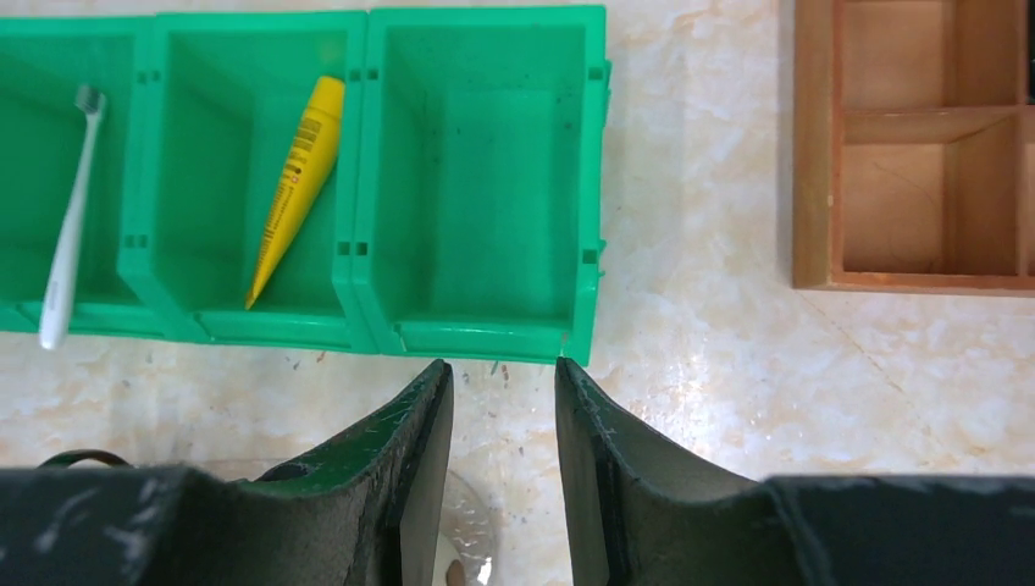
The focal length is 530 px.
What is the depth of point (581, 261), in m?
0.250
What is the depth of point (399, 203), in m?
0.292
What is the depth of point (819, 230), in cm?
27.7
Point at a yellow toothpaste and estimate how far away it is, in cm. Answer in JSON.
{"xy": [293, 183], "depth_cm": 31.4}
